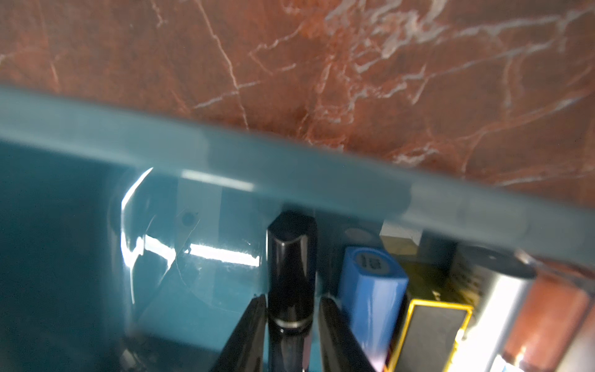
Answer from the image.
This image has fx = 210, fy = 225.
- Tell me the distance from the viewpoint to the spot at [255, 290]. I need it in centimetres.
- approx. 10.4 centimetres
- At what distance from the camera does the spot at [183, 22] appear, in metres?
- approx. 0.078 metres
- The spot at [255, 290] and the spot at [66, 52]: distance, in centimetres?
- approx. 12.3 centimetres
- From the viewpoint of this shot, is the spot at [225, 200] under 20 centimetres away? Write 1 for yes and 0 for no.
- 1
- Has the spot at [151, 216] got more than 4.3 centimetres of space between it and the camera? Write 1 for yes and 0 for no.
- 1
